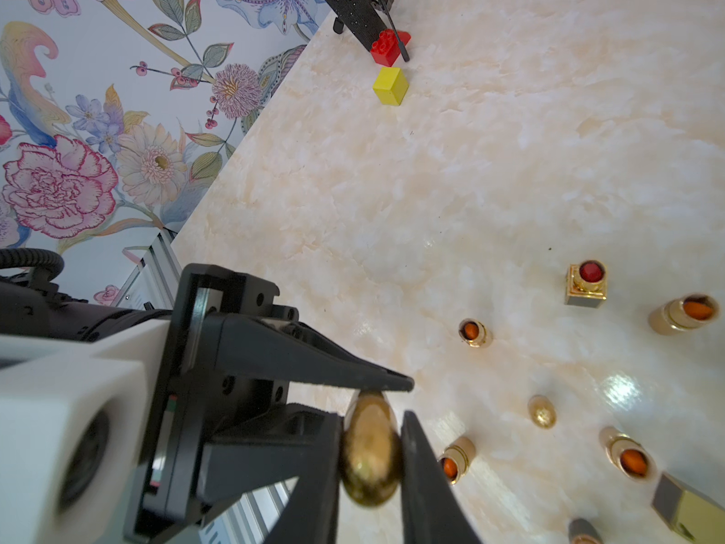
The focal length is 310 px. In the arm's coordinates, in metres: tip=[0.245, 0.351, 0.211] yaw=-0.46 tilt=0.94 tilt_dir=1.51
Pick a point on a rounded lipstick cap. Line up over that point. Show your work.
Rounded lipstick cap: pixel (372, 454)
Where the gripper would land: (372, 434)
Offset right in the picture ~ 0.009 m
Offset up in the picture ~ -0.002 m
Picture right, in the arm's axes = (cos(yaw), sin(yaw)) = (cos(-0.46), sin(-0.46)) = (0.896, -0.444)
Picture up, in the arm's axes = (-sin(yaw), cos(yaw)) = (0.444, 0.896)
Move = offset right * picture right + offset up * picture up = 0.009 * (0.896, -0.444) + (-0.002) * (0.444, 0.896) = (0.007, -0.006) m
Target = tip + move = (0.245, 0.351) + (0.007, -0.006) = (0.252, 0.345) m
Distance to move = sqrt(0.007**2 + (-0.006)**2) = 0.009 m
Lined up before moving (within 0.02 m)? 0.009 < 0.02, so yes
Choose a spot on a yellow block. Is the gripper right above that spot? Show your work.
Yellow block: pixel (390, 84)
Where the gripper would land: (372, 434)
Offset right in the picture ~ -0.060 m (measured in the arm's xy plane; from this camera angle, the point appears right of the landing spot)
Offset up in the picture ~ 0.334 m
Picture right, in the arm's axes = (cos(yaw), sin(yaw)) = (cos(-0.46), sin(-0.46)) = (0.896, -0.444)
Picture up, in the arm's axes = (-sin(yaw), cos(yaw)) = (0.444, 0.896)
Move = offset right * picture right + offset up * picture up = -0.060 * (0.896, -0.444) + 0.334 * (0.444, 0.896) = (0.095, 0.326) m
Target = tip + move = (0.245, 0.351) + (0.095, 0.326) = (0.340, 0.677) m
Distance to move = sqrt(0.095**2 + 0.326**2) = 0.340 m
Lined up (within 0.02 m)? 0.340 >= 0.02, so no
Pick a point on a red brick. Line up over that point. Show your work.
Red brick: pixel (387, 43)
Where the gripper would land: (372, 434)
Offset right in the picture ~ -0.065 m (measured in the arm's xy plane; from this camera angle, the point appears right of the landing spot)
Offset up in the picture ~ 0.412 m
Picture right, in the arm's axes = (cos(yaw), sin(yaw)) = (cos(-0.46), sin(-0.46)) = (0.896, -0.444)
Picture up, in the arm's axes = (-sin(yaw), cos(yaw)) = (0.444, 0.896)
Move = offset right * picture right + offset up * picture up = -0.065 * (0.896, -0.444) + 0.412 * (0.444, 0.896) = (0.125, 0.398) m
Target = tip + move = (0.245, 0.351) + (0.125, 0.398) = (0.370, 0.749) m
Distance to move = sqrt(0.125**2 + 0.398**2) = 0.417 m
Lined up before moving (within 0.02 m)? 0.417 >= 0.02, so no
